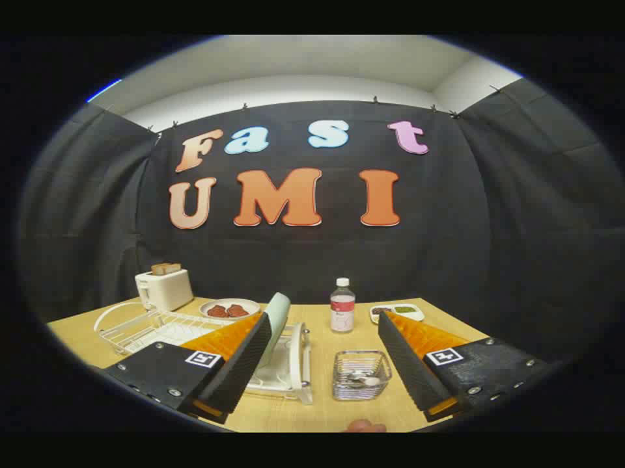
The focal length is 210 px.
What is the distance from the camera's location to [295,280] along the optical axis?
80.7 cm

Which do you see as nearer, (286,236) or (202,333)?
(202,333)

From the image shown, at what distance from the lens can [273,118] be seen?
854 millimetres

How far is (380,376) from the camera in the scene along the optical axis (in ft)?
0.80

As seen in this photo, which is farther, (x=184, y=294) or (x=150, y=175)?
(x=150, y=175)

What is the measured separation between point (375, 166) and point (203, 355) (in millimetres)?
878

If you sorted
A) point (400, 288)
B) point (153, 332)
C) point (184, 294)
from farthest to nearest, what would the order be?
point (400, 288) > point (184, 294) > point (153, 332)

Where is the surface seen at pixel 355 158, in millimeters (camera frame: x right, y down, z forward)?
(172, -354, 810)

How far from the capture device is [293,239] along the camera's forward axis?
81.5cm

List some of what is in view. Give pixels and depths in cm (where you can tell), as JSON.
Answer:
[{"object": "white dish rack", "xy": [290, 373]}, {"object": "wire mesh basket", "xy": [361, 375]}, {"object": "white toaster", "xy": [163, 288], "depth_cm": 53.9}, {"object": "pale green plate", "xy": [275, 328]}, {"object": "white wire rack", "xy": [140, 328]}, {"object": "person", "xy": [364, 427]}]

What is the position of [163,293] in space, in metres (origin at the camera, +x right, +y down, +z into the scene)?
(-0.481, 0.212, 0.538)

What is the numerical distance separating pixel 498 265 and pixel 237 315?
104.3 cm

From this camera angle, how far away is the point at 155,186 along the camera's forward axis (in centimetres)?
86.8

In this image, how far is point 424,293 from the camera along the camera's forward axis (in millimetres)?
771

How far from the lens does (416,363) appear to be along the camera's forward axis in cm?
6.8

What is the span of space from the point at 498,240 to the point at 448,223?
10.31 inches

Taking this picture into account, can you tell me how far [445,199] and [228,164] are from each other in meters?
0.96

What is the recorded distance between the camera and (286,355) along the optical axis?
37.1 centimetres
